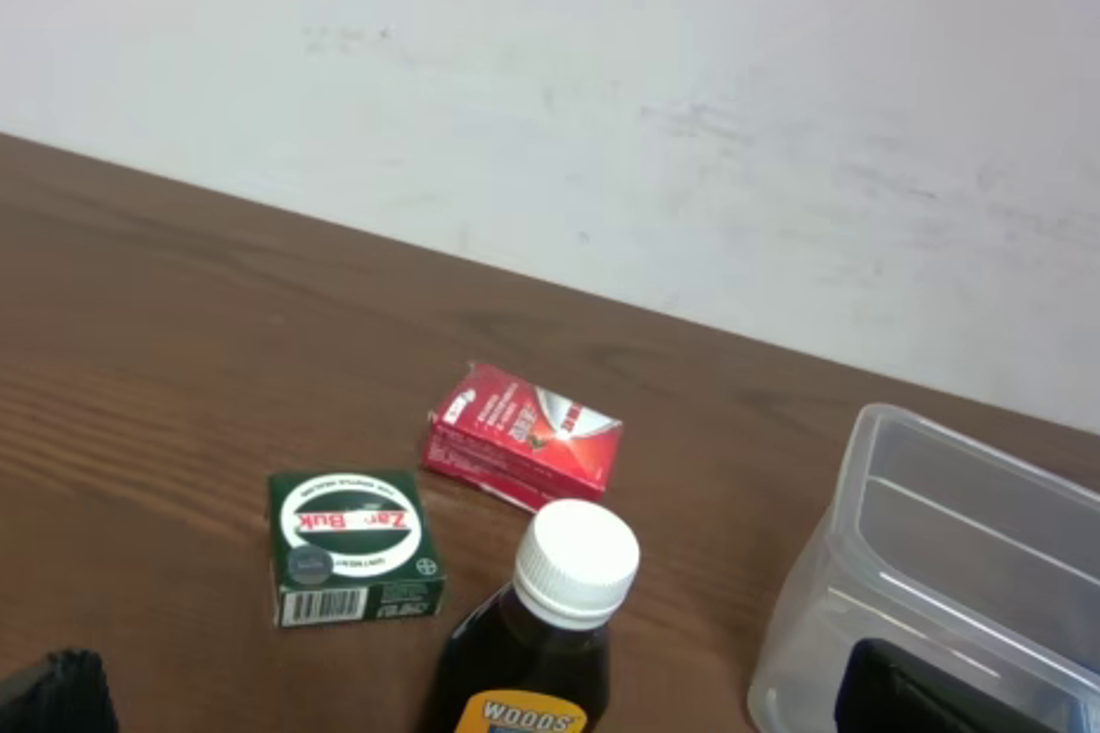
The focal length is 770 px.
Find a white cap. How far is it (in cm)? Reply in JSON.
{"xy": [580, 552], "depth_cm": 19.5}
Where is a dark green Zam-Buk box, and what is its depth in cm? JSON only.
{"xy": [353, 549], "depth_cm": 29.5}
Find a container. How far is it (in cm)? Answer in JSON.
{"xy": [975, 563], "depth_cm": 31.1}
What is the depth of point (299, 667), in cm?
27.7
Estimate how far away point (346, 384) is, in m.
0.43
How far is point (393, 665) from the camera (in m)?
0.29
